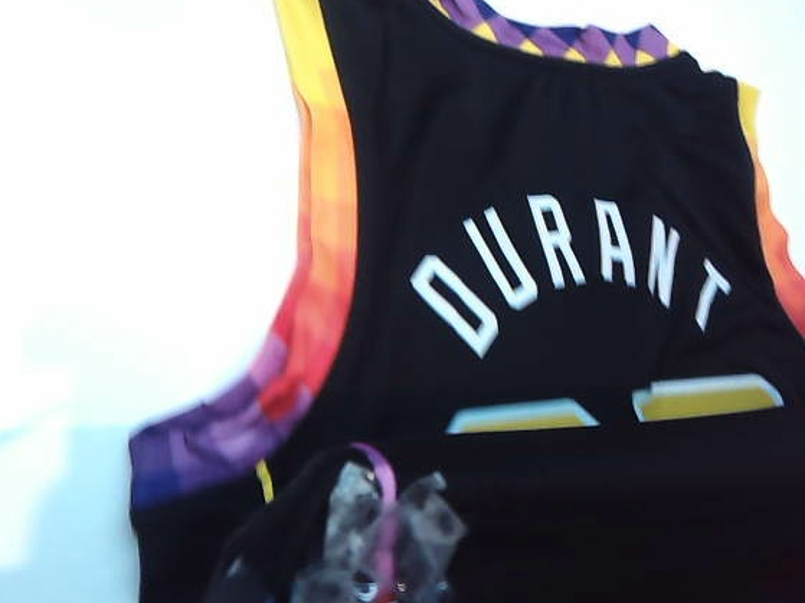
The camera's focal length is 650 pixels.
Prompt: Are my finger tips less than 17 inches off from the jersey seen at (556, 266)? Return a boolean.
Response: true

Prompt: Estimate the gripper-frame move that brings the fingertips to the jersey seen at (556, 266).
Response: 3.9 inches right; 2.4 inches down; 8.1 inches forward

